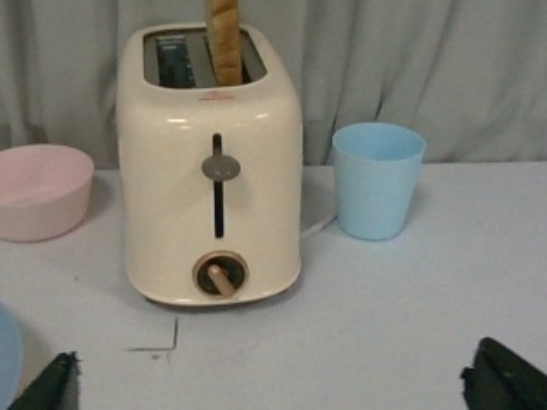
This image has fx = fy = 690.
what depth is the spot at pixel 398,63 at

The spot at pixel 398,63 has a depth from the camera of 25.6 in.

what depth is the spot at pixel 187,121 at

The spot at pixel 187,121 has a depth from the camera of 17.2 in.

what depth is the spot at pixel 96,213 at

The spot at pixel 96,213 has a depth from the camera of 24.6 in.

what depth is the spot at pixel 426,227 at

The spot at pixel 426,227 has a depth from the camera of 24.8 in.

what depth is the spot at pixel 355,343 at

The spot at pixel 355,343 has a depth from the camera of 19.1 in.

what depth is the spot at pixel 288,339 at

The spot at pixel 288,339 has a depth from the camera of 19.0 in.

